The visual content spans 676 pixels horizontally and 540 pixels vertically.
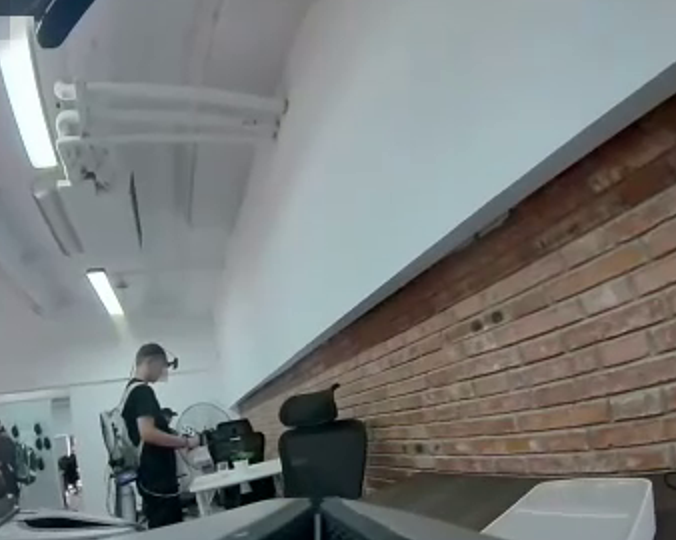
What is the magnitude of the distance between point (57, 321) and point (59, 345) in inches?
16.95

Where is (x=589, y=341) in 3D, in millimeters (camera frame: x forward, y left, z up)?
(579, -583, -130)

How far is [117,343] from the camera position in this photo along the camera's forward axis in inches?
165.14

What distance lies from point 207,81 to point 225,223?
1650 millimetres

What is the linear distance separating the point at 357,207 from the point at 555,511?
3.623 ft

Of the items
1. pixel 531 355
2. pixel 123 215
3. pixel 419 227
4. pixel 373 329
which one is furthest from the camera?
pixel 123 215

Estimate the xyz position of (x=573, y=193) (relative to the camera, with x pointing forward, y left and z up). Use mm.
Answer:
(645, -554, 211)

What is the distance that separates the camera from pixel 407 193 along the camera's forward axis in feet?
3.150

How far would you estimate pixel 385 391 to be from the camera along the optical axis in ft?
4.016

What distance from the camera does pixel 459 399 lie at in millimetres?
884

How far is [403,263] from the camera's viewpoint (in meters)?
0.966

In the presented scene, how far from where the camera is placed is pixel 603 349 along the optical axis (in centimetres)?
54.7

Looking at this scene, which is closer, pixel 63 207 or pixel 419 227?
pixel 419 227

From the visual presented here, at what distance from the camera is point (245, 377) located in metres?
3.082

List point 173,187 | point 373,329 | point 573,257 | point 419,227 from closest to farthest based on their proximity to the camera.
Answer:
point 573,257 → point 419,227 → point 373,329 → point 173,187

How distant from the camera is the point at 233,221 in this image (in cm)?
332.6

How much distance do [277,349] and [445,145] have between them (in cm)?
169.3

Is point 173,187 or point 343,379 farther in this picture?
point 173,187

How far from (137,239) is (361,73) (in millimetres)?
2569

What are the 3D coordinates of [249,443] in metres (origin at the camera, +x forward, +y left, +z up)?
(2.311, 0.803, -1.513)

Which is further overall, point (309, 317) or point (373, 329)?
point (309, 317)

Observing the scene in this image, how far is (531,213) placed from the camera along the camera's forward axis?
0.741 metres

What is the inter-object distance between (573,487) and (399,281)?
2.571ft
